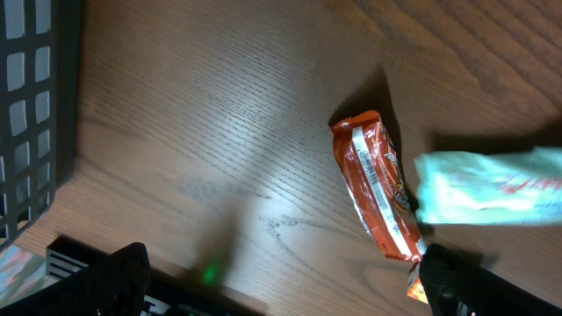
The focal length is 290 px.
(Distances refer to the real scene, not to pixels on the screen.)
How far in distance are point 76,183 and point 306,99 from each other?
0.289m

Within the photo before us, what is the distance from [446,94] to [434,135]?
0.120ft

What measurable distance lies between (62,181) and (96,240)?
10.2cm

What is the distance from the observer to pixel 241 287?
0.379 metres

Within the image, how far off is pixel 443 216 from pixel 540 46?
0.147m

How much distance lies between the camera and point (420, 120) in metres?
0.243

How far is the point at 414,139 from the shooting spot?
0.823 ft

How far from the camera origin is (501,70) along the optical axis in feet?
0.709

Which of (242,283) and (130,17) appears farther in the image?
(242,283)

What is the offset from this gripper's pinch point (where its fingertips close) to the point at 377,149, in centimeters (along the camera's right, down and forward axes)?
(7.7, -4.1, 13.6)

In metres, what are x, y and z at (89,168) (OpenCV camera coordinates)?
(-0.219, 0.011, 0.320)

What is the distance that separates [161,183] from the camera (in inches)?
12.41

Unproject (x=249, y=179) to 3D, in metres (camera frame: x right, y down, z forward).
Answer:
(-0.034, 0.022, 0.296)

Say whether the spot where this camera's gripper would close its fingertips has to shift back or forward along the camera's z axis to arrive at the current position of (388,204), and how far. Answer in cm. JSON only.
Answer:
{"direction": "forward", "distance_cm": 15.3}

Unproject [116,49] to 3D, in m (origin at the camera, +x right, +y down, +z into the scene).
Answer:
(-0.148, -0.097, 0.251)

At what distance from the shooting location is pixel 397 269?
325mm

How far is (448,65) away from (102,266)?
0.820ft

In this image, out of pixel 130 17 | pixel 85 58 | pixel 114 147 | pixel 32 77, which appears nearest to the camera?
pixel 32 77

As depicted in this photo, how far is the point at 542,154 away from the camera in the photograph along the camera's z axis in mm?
229

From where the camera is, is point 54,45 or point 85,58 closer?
point 54,45

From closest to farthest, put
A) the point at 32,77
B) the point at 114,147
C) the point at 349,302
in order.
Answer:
the point at 32,77, the point at 114,147, the point at 349,302

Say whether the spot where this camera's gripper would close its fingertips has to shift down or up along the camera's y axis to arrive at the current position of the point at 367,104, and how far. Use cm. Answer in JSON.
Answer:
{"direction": "up", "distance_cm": 8.0}

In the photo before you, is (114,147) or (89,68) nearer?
(89,68)

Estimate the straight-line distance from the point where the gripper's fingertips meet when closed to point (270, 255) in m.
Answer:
0.261

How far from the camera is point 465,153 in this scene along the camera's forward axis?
230 mm

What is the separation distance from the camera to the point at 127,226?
35.5 centimetres

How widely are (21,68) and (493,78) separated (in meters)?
0.345
